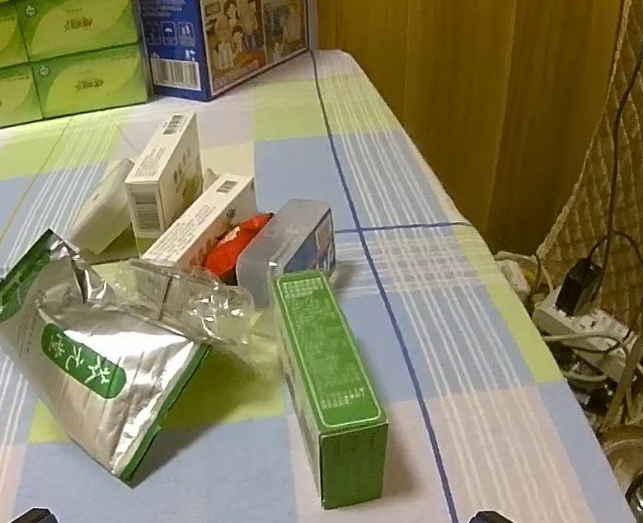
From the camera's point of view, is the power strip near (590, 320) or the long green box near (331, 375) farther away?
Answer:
The power strip
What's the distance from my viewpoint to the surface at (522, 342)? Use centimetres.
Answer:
Approx. 38 cm
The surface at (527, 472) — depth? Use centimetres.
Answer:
Approx. 30 cm
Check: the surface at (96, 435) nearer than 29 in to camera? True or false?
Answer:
True
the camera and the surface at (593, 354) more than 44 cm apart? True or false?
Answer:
True
